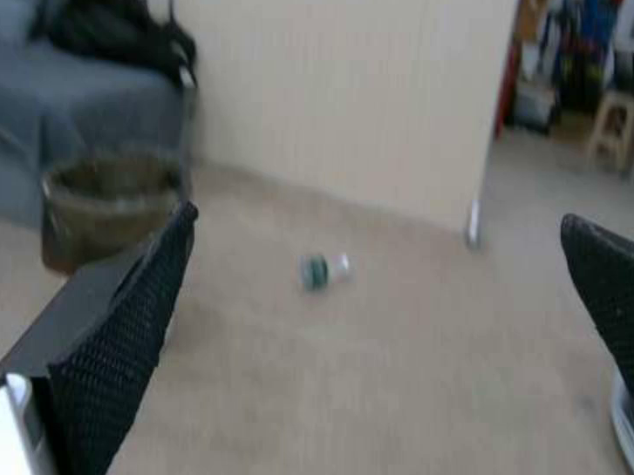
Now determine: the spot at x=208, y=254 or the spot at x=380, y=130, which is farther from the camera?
spot at x=380, y=130
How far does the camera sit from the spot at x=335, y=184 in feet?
5.7
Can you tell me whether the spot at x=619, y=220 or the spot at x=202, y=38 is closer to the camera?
spot at x=202, y=38
